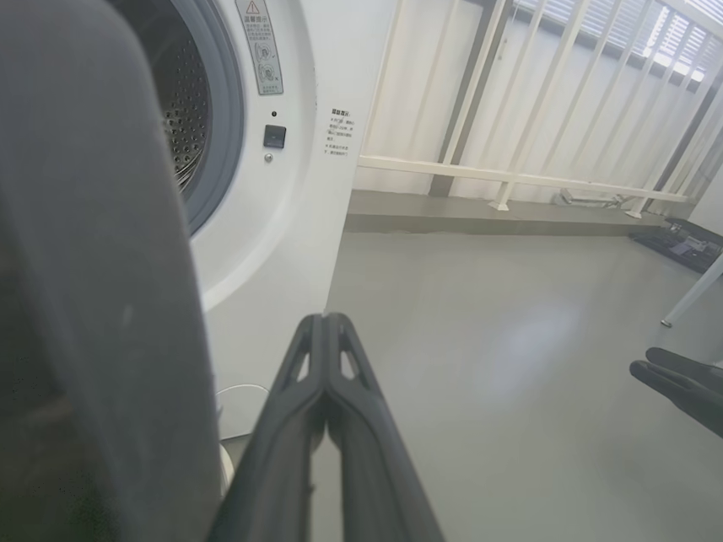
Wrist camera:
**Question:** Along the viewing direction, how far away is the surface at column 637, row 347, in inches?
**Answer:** Roughly 44 in.

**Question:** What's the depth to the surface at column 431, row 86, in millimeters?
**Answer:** Maybe 1417 mm.

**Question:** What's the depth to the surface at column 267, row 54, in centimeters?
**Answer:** It's roughly 37 cm from the lens.

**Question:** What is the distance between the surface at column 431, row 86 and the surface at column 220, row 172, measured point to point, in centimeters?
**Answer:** That's roughly 120 cm.

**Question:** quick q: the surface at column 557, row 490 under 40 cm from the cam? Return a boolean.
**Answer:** false

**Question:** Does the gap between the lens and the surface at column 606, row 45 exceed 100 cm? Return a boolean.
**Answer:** true

